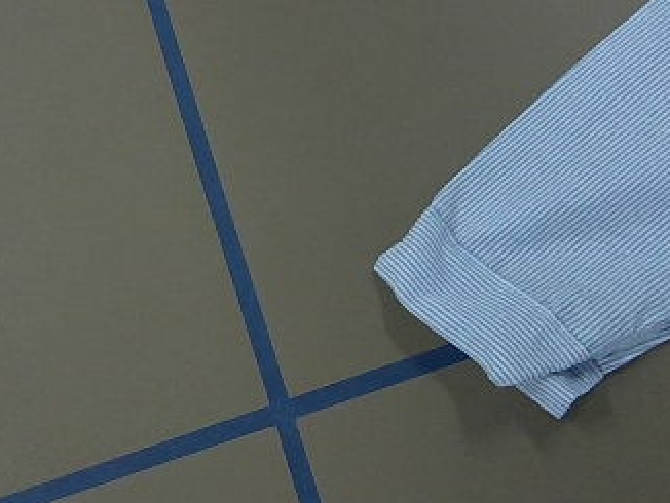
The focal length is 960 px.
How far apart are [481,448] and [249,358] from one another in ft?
0.392

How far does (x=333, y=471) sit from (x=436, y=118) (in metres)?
0.185

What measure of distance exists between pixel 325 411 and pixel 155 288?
4.26 inches

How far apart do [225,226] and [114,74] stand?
111 millimetres

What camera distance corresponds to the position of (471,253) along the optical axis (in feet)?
1.565

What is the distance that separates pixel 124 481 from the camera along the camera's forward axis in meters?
0.475

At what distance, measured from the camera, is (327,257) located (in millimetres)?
487

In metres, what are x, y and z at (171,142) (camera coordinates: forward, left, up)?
(0.510, 0.088, 0.059)

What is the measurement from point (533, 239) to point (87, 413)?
239 millimetres

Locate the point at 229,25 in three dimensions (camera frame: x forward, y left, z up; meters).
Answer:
(0.521, 0.059, 0.125)

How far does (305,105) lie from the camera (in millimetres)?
506

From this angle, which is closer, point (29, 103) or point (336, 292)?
point (336, 292)

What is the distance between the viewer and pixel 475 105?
0.495 m

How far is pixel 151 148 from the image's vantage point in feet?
1.674

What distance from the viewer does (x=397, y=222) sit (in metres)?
0.487

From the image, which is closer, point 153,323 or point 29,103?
point 153,323

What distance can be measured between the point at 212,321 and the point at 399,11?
19.3 centimetres

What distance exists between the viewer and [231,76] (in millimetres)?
514

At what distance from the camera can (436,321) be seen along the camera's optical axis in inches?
18.01

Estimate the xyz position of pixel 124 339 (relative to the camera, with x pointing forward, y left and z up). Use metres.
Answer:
(0.489, 0.108, -0.045)

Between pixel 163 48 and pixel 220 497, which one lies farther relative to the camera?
pixel 163 48
